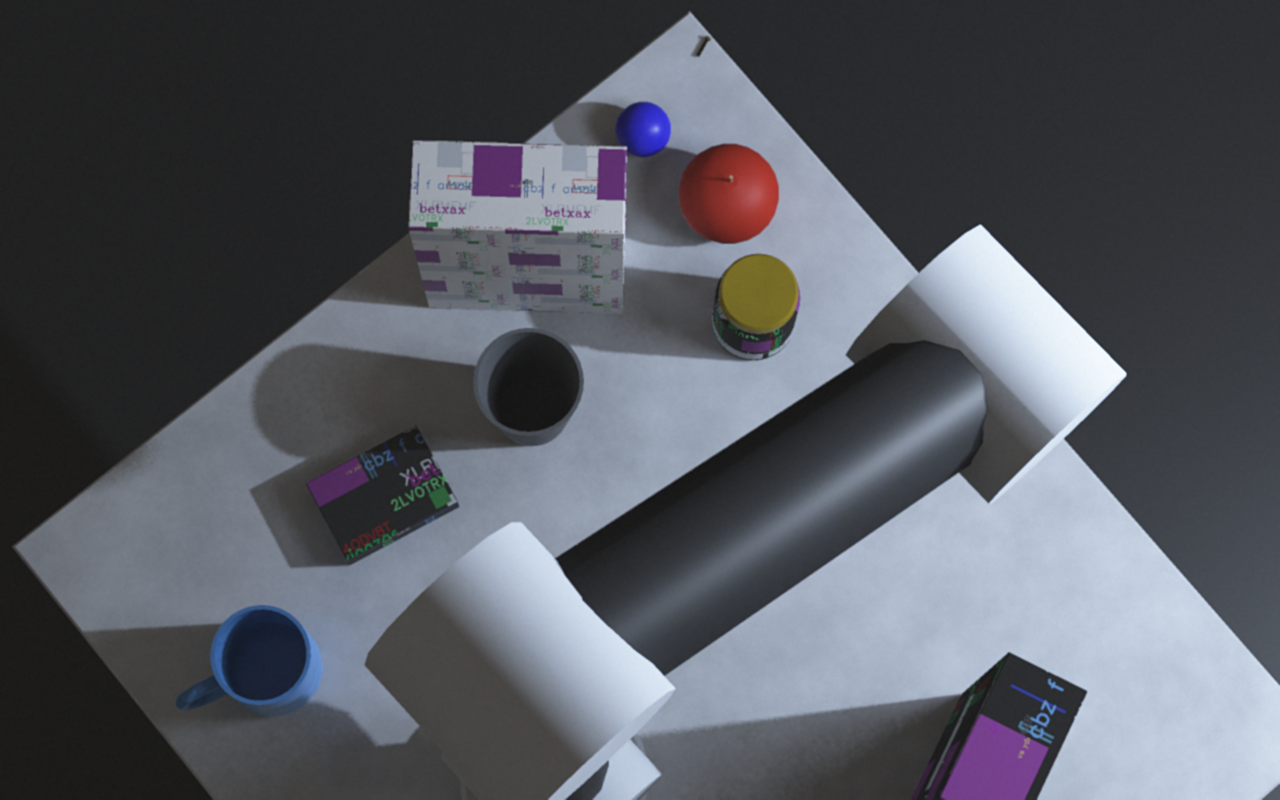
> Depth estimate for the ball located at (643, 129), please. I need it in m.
2.20 metres
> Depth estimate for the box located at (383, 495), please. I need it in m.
2.15 metres
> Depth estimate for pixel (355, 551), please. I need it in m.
2.14 metres
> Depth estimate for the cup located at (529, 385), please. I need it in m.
2.19 metres
